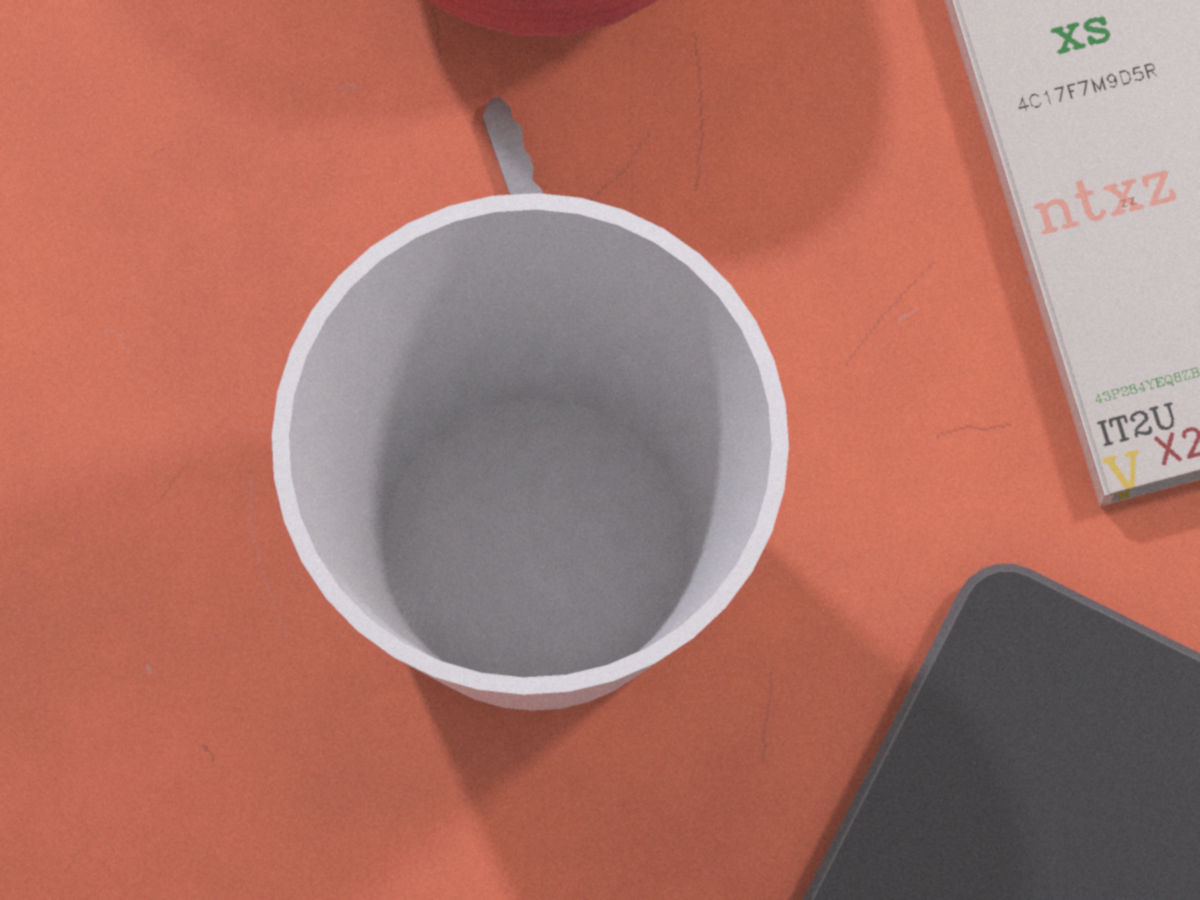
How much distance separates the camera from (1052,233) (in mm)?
934

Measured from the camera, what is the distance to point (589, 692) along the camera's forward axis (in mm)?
866

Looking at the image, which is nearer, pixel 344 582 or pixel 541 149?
pixel 344 582

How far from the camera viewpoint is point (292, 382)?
0.848 meters

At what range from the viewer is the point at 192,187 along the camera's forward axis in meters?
0.946

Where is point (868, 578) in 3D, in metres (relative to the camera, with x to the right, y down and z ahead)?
(0.052, 0.025, 0.927)

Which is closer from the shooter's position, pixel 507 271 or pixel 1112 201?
pixel 507 271

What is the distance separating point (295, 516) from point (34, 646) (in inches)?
4.01

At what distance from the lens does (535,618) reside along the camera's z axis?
36.26 inches

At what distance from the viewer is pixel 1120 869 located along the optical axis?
2.970 feet

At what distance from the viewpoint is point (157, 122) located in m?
0.950

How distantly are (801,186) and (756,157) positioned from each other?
0.011m

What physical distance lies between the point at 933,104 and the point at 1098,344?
61 millimetres

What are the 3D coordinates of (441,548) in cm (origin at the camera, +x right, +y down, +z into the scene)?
(-3.1, 1.9, 92.4)

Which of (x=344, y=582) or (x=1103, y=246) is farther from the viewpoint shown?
(x=1103, y=246)

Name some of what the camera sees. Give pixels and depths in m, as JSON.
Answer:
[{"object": "cup", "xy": [530, 447], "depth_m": 0.929}]

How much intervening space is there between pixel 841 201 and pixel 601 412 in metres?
0.065

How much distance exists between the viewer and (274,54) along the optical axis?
0.953 m
